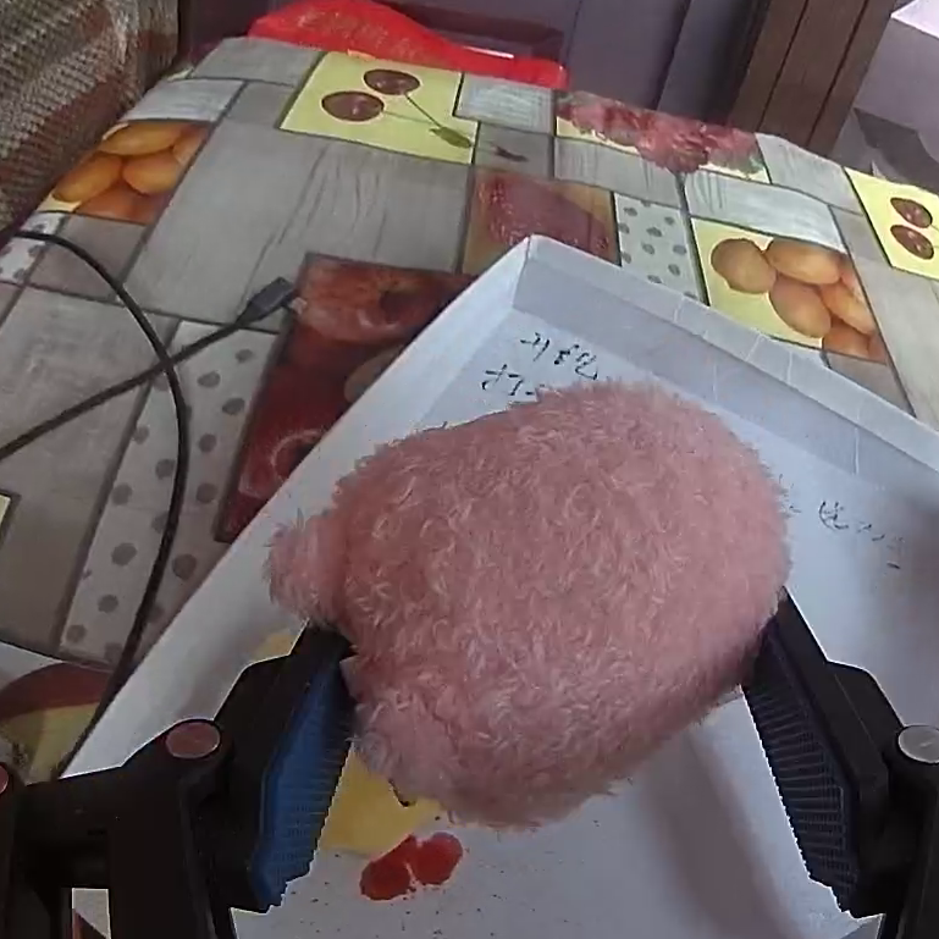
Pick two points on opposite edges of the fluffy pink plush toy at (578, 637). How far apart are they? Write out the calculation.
Real size: about 5.3 cm
Opposite edges: (460, 425), (645, 756)
Size in the image = sqrt((645 - 460)^2 + (756 - 425)^2) = 379 px
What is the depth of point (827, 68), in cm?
60.9
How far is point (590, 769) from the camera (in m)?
0.09
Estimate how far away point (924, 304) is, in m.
0.47
